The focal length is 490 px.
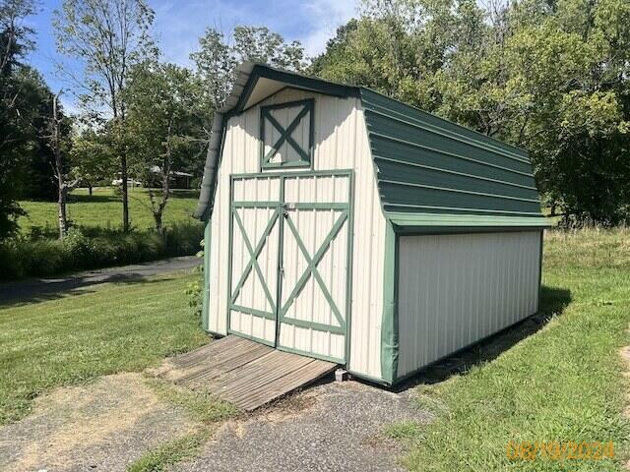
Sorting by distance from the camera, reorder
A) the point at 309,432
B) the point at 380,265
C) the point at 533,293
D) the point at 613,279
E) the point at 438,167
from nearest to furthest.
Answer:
1. the point at 309,432
2. the point at 380,265
3. the point at 438,167
4. the point at 533,293
5. the point at 613,279

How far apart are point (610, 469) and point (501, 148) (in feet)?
22.5

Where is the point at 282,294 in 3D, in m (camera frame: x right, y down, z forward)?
(-0.45, 0.79, 6.66)

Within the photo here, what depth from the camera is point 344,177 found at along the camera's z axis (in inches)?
236

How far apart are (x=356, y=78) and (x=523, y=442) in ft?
75.7

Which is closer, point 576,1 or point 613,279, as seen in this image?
point 613,279

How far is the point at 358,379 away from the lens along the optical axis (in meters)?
5.88

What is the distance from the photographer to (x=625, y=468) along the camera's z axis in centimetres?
361

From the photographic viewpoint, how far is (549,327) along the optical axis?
812 centimetres

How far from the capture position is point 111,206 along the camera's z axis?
112ft

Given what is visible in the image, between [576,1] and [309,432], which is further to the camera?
[576,1]

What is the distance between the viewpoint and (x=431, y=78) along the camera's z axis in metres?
21.6

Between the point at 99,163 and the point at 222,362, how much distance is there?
56.2ft

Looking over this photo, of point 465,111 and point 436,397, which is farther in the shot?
point 465,111

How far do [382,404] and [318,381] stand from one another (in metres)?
0.90

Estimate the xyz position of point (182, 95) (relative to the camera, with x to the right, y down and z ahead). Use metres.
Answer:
(-6.83, -7.24, 25.41)

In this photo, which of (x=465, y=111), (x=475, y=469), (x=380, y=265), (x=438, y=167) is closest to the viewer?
(x=475, y=469)

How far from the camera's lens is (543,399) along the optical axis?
4.95 m

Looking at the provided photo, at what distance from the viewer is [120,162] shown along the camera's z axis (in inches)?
888

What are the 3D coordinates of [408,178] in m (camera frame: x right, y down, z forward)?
(1.16, -0.72, 6.15)

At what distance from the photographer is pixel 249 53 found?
3088 cm

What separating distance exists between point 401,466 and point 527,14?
24.7 m

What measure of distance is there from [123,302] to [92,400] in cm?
721
